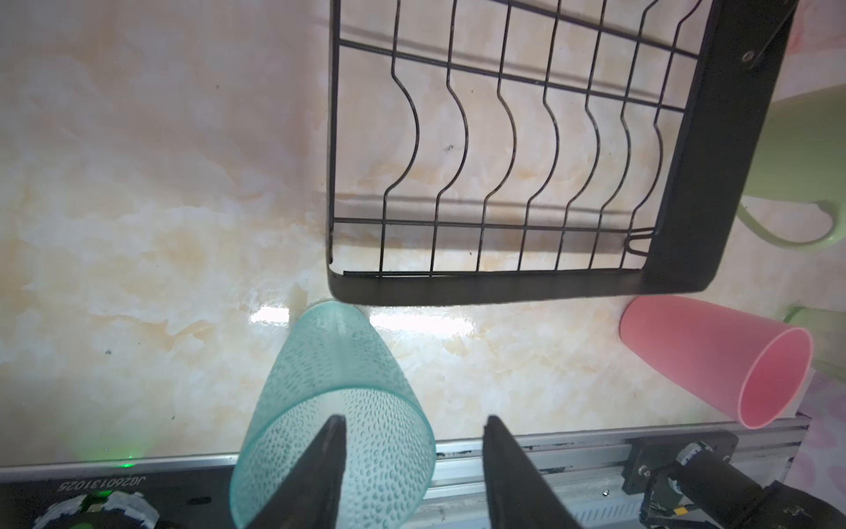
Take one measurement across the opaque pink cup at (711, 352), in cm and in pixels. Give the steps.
True size: about 7.2 cm
Edge pixels: (698, 396), (726, 307)
Size in the image = sqrt((726 - 698)^2 + (396 - 307)^2) = 93 px
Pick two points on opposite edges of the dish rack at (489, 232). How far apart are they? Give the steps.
True size: about 29.9 cm
Edge pixels: (328, 152), (753, 152)
Size in the image = 753 - 328 = 425 px
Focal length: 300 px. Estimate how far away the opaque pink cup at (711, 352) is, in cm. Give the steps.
Distance = focal length * true size / size in the image = 300 * 7.2 / 93 = 23.2 cm
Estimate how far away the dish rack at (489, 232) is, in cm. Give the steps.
Distance = focal length * true size / size in the image = 300 * 29.9 / 425 = 21.1 cm
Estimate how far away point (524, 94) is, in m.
0.210
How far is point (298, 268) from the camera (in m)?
0.204
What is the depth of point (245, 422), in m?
0.220
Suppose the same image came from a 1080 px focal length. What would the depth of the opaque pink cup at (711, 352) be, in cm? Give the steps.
Distance = focal length * true size / size in the image = 1080 * 7.2 / 93 = 83.6 cm
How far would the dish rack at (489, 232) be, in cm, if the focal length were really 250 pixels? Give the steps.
Distance = focal length * true size / size in the image = 250 * 29.9 / 425 = 17.6 cm
